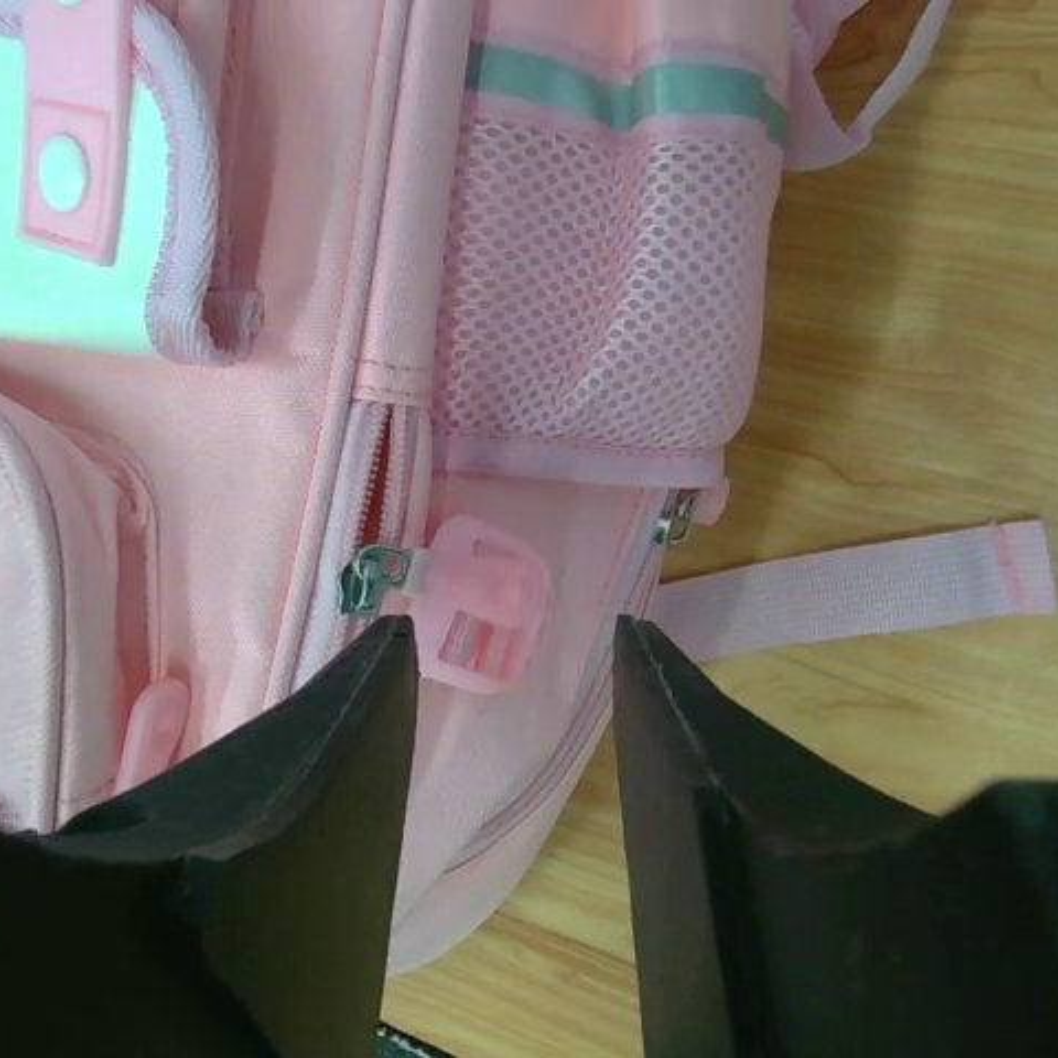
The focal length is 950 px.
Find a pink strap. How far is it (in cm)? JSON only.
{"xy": [929, 583], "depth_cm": 26.9}
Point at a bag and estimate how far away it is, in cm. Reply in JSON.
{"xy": [162, 369], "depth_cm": 18.2}
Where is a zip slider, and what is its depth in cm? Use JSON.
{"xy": [472, 583], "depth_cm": 19.7}
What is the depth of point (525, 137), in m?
0.175
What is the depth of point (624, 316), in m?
0.190
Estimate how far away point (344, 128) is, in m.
0.161
